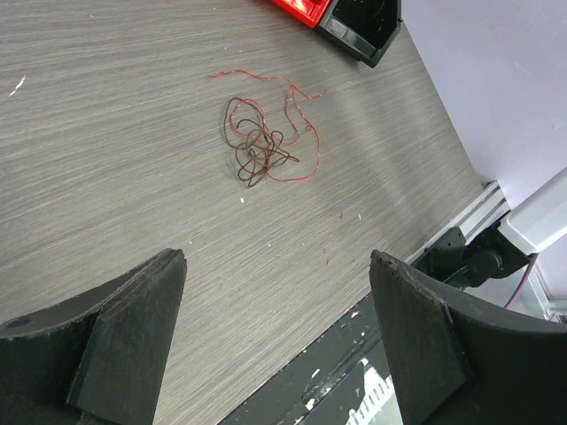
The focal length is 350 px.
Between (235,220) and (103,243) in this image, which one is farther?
(235,220)

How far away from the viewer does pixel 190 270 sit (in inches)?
14.20

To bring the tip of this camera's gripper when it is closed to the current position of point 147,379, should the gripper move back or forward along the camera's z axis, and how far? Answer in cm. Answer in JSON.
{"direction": "back", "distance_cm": 4.3}

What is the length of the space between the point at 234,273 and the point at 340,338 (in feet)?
0.546

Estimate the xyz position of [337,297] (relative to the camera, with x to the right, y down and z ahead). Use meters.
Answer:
(0.068, 0.108, 0.451)

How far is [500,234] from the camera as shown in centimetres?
44.1

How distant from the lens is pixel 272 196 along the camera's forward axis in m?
0.434

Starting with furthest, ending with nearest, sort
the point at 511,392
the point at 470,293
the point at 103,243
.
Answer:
1. the point at 470,293
2. the point at 103,243
3. the point at 511,392

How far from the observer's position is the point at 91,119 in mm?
343

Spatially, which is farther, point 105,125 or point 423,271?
point 423,271

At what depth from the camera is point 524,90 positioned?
2.076 feet

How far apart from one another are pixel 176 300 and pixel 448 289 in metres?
0.097

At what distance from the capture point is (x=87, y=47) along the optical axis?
0.356 m

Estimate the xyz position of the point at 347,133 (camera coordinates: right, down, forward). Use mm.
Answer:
(97, -124, 532)

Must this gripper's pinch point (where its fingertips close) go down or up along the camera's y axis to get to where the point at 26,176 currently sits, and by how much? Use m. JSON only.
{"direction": "up", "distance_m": 0.052}

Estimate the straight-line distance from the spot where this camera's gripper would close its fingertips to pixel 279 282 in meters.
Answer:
0.270

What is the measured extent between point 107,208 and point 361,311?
0.333 m

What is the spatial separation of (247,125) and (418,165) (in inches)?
13.08

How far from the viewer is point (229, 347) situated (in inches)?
14.30

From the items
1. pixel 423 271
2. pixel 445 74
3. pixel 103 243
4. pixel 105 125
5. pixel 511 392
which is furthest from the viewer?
pixel 445 74

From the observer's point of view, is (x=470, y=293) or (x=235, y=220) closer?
(x=235, y=220)

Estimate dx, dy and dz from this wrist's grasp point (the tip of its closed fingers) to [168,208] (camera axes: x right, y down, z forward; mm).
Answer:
(-117, -24, 214)

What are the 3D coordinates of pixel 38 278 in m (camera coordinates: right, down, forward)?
(-0.209, 0.054, 0.292)

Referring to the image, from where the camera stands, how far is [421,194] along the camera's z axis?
1.952 feet

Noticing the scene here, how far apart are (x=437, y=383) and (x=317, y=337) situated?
0.355 m

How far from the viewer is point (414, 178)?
59.5 centimetres

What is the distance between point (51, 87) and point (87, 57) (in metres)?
0.051
